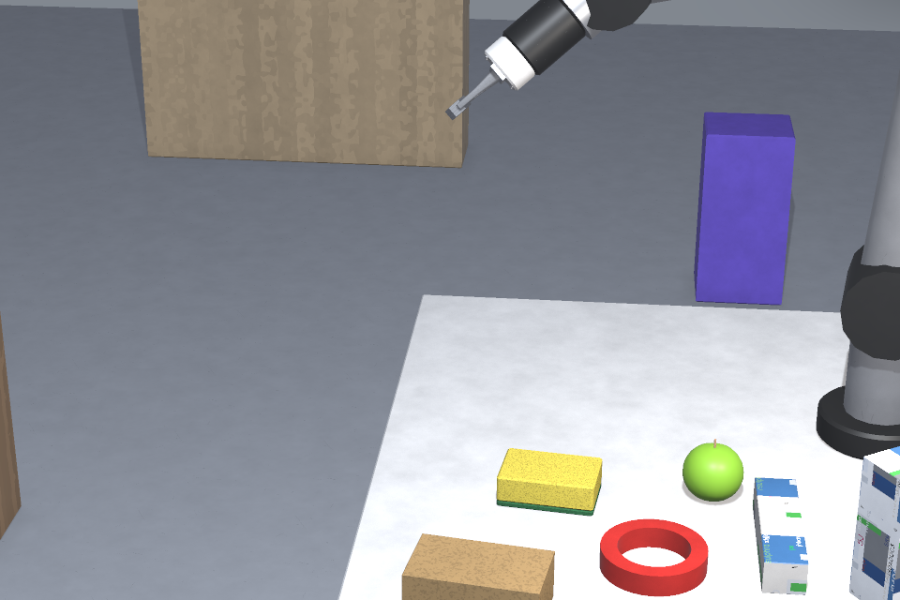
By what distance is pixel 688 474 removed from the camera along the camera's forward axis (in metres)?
1.96

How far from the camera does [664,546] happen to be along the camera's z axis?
189.0 centimetres

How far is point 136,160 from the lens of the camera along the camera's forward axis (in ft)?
16.66

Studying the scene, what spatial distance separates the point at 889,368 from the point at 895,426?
7.4cm

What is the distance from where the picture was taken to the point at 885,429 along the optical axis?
6.763 ft

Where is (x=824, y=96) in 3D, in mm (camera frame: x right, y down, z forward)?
(1177, -641, 5648)

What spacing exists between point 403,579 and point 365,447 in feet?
5.92

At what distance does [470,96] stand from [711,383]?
485 millimetres

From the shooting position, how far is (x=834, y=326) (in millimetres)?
2401

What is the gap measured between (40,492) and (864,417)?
1823 millimetres

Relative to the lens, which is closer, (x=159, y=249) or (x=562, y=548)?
(x=562, y=548)

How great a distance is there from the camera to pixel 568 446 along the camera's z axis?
209.5 centimetres

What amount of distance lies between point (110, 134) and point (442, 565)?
3.74m

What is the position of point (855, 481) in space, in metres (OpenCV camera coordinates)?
(0.457, 0.204, 2.023)

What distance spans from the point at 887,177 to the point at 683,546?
1.533 ft

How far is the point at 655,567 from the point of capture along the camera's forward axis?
1814mm

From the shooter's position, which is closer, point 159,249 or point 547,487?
point 547,487

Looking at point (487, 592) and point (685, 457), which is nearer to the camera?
point (487, 592)

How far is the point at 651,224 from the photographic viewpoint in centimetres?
464.4

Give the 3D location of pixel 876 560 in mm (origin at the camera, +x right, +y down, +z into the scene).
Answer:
(419, 256, 1767)

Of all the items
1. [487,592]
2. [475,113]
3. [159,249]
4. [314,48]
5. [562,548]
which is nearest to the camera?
[487,592]

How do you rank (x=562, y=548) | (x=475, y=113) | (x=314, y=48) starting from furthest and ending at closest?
(x=475, y=113), (x=314, y=48), (x=562, y=548)

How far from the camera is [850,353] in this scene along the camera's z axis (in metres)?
2.08
